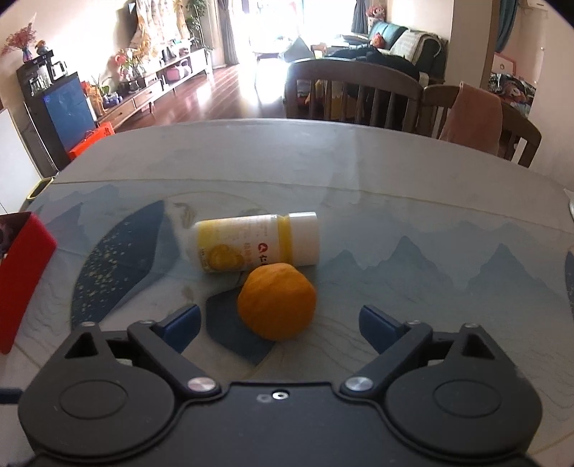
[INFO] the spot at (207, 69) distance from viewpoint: 136 in
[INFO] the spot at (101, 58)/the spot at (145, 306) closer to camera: the spot at (145, 306)
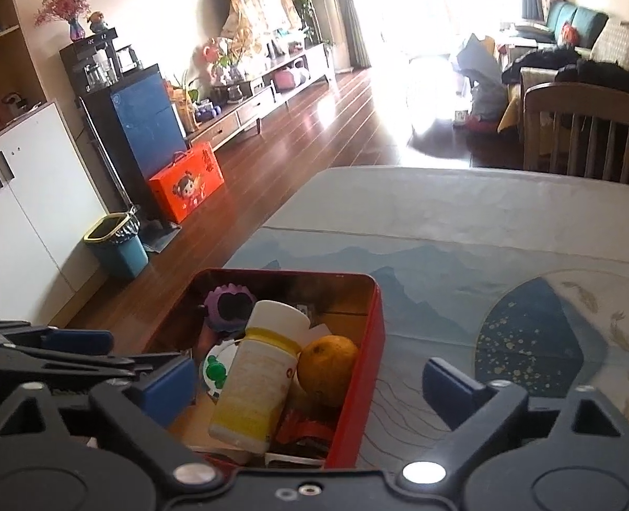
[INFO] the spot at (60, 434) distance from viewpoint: 2 in
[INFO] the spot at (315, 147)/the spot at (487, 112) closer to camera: the spot at (487, 112)
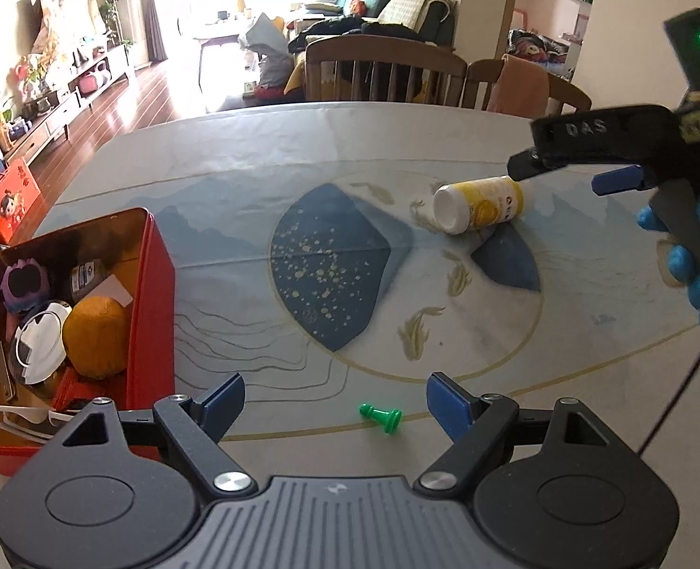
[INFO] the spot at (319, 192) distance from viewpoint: 13 in
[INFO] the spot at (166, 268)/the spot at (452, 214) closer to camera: the spot at (166, 268)
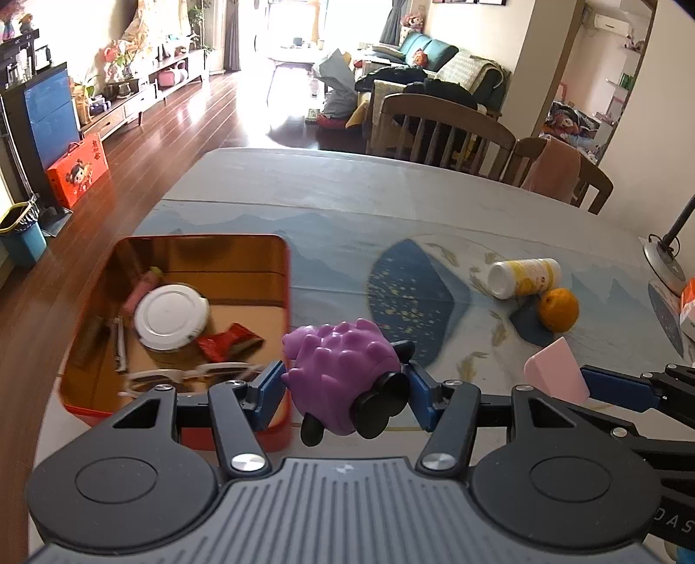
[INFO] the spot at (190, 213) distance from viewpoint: 16 in
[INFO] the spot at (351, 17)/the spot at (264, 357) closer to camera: the spot at (264, 357)
